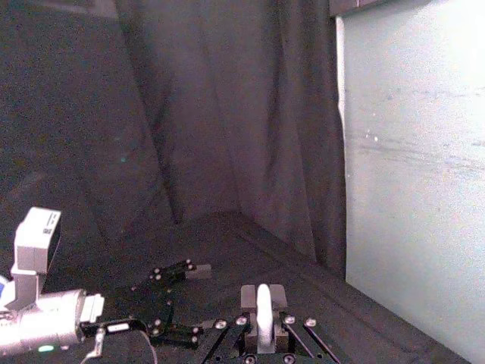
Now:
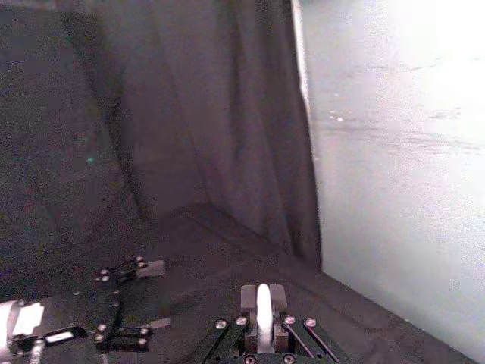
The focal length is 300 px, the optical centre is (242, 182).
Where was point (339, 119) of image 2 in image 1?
[375, 138]
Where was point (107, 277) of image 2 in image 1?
[159, 276]
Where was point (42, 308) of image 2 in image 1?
[103, 299]
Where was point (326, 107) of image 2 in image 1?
[362, 126]
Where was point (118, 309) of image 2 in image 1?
[171, 307]
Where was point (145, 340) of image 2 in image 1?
[196, 339]
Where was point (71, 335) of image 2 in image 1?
[128, 327]
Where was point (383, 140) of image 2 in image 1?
[419, 162]
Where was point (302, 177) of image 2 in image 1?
[332, 192]
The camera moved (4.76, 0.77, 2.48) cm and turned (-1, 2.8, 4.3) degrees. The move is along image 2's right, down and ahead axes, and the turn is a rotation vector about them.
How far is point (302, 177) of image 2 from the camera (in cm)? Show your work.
Match in image 1: (332, 192)
Lens distortion: small
Corrected for the turn = (332, 192) rotated by (1, -2.8, -4.3) degrees = (317, 181)
Disparity in x = 317 − 302 = 15 px
Pixels from centre = 317 − 242 = 75 px
Depth = (focal length × move right − pixels from centre × move ahead) / disparity = (300 × 4.76 − 75 × 2.48) / 15 = (1428 − 186) / 15 = 1242 / 15 = 82.8 cm
